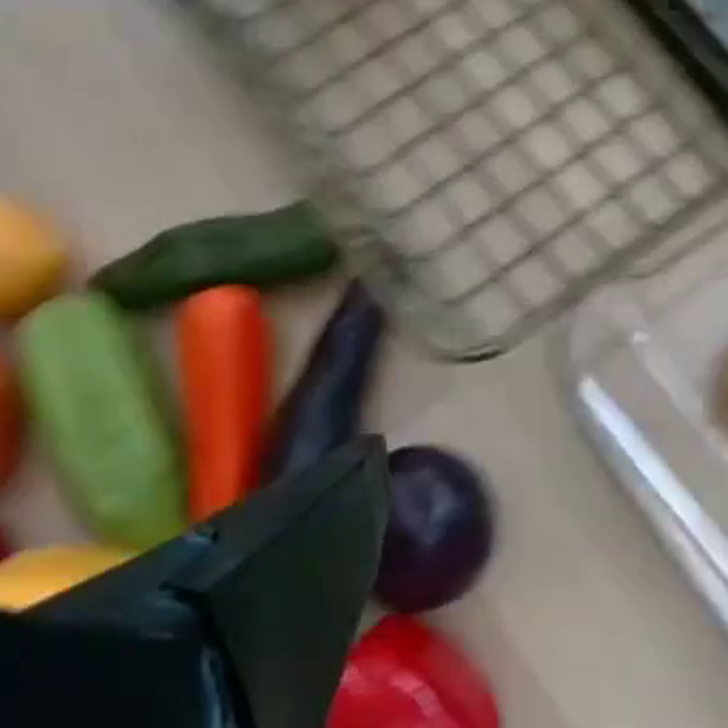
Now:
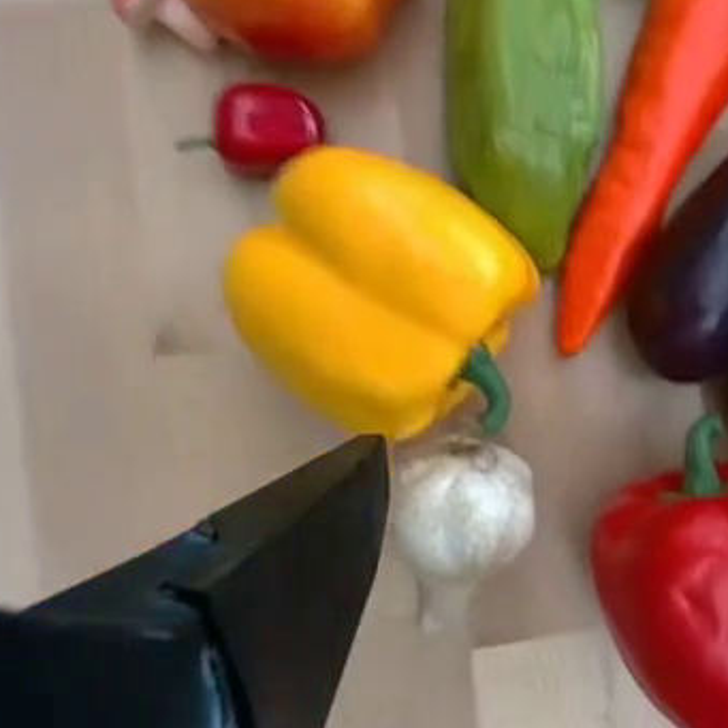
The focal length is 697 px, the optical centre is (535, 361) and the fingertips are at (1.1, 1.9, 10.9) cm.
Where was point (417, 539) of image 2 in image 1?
out of view
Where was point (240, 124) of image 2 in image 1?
out of view
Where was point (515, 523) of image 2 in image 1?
out of view
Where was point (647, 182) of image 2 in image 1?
[221, 467]
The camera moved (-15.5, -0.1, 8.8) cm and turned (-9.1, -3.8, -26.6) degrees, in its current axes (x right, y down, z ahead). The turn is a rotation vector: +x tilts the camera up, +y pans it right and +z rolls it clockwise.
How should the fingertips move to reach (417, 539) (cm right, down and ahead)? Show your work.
Same point in image 1: out of view, so can't triangulate
Depth ≈ 20.5 cm
Right of the camera = (x - centre x) · depth / focal length = (417 - 535) · 20.5 / 697 = -3.5 cm
Down from the camera = (y - centre y) · depth / focal length = (539 - 361) · 20.5 / 697 = 5.2 cm
Offset = (right, down, depth) - fingertips = (-3.5, 5.2, 20.5) - (1.1, 1.9, 10.9) = (-4.6, 3.3, 9.6) cm
Between the fingers? no
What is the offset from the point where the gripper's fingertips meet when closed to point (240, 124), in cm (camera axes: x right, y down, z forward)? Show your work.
Same point in image 1: out of view, so can't triangulate
Depth ≈ 22.0 cm
Right of the camera = (x - centre x) · depth / focal length = (240 - 535) · 22.0 / 697 = -9.3 cm
Down from the camera = (y - centre y) · depth / focal length = (124 - 361) · 22.0 / 697 = -7.5 cm
Offset = (right, down, depth) - fingertips = (-9.3, -7.5, 22.0) - (1.1, 1.9, 10.9) = (-10.4, -9.4, 11.1) cm
Between the fingers? no
